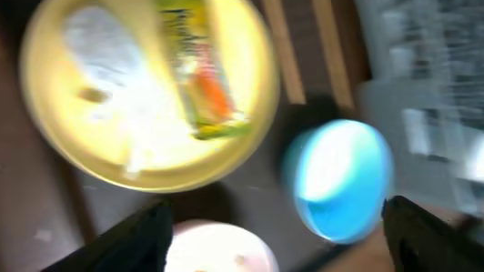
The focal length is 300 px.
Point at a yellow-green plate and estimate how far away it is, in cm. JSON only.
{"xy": [188, 162], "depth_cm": 25.9}
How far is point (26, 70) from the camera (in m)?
0.188
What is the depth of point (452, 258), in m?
0.061
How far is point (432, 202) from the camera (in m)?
0.348
